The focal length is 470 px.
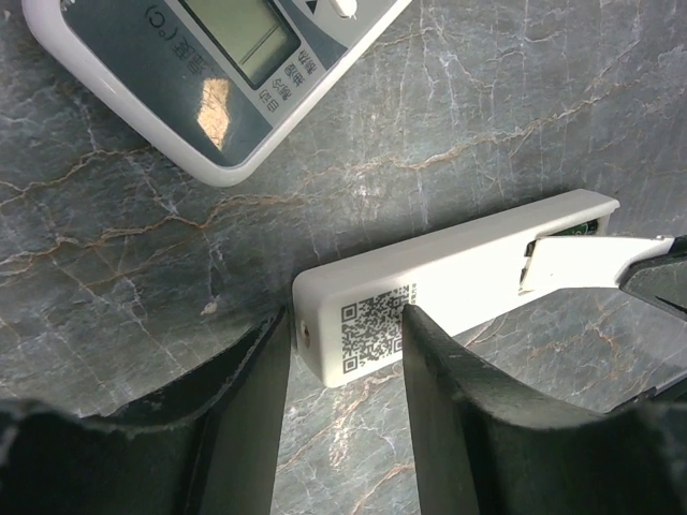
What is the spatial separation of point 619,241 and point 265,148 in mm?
153

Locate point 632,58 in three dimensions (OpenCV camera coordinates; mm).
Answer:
(125, -86, 198)

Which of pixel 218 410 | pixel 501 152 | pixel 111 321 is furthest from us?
pixel 501 152

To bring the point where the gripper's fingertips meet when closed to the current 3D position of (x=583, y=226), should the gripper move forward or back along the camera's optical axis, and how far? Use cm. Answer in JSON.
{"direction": "forward", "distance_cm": 4.2}

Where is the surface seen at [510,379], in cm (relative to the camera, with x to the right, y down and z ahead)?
(3.3, 2.4, 9.0)

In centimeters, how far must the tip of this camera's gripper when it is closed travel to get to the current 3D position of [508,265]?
6.7

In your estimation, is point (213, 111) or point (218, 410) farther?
point (213, 111)

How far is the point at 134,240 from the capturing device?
11.8 centimetres

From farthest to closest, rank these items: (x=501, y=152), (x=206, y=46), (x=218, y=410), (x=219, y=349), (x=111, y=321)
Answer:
(x=501, y=152)
(x=219, y=349)
(x=111, y=321)
(x=206, y=46)
(x=218, y=410)

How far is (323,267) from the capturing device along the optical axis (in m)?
0.147

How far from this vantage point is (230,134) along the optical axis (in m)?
0.103

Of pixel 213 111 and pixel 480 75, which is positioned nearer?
pixel 213 111

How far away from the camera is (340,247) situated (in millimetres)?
154

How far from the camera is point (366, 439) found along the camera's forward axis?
20.3 centimetres

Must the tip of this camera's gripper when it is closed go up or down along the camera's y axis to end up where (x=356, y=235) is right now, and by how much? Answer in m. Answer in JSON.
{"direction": "up", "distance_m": 0.026}

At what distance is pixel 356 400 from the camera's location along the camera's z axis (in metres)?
0.189

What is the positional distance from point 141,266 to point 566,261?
0.156 m

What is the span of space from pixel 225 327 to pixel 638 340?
1.037 ft

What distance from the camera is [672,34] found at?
8.12 inches

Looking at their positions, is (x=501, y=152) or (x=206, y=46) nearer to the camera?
(x=206, y=46)

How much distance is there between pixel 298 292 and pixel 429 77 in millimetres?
79

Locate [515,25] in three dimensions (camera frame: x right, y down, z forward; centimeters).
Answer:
(5.9, -7.9, 15.6)

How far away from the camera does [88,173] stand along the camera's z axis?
10.7cm

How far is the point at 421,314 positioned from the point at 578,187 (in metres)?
0.129

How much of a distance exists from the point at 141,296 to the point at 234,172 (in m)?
0.045

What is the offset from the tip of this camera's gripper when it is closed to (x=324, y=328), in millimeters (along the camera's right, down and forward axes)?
(-6, 2, -12)

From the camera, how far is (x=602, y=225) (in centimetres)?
19.8
